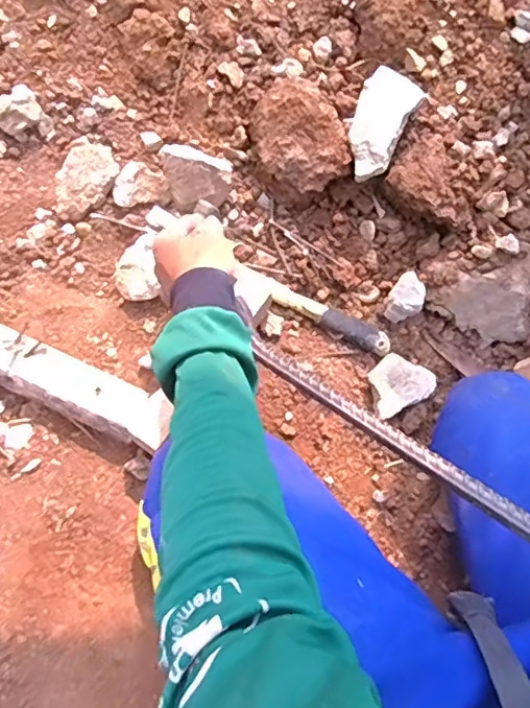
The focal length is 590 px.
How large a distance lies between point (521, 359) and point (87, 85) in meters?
0.64

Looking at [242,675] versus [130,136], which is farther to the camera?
[130,136]

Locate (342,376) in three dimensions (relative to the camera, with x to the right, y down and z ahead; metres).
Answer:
(0.094, 0.024, 0.721)

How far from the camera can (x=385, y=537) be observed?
28.89 inches

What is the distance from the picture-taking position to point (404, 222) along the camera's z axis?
72.4 centimetres

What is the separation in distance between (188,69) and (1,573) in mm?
573

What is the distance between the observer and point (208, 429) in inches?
15.58

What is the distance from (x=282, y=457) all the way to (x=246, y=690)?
28.6 cm

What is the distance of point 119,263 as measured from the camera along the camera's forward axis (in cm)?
66.6

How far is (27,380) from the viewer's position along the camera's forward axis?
614 millimetres

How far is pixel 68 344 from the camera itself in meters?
0.66

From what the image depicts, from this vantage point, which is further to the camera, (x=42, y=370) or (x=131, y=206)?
(x=131, y=206)

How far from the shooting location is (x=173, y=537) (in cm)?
35.3

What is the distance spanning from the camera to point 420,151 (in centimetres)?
66.7

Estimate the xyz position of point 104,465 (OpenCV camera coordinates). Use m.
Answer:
(-0.167, 0.113, 0.645)

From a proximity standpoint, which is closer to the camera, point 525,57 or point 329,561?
point 329,561

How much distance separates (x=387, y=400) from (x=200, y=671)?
456mm

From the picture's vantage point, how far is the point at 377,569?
513 mm

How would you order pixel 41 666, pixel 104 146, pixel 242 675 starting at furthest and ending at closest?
pixel 104 146 → pixel 41 666 → pixel 242 675

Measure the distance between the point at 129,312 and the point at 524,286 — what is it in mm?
475

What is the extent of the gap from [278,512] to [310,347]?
33.7 cm

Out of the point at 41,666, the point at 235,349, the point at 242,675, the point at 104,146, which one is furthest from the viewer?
the point at 104,146

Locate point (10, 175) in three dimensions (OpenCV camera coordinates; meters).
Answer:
(-0.299, -0.211, 0.685)
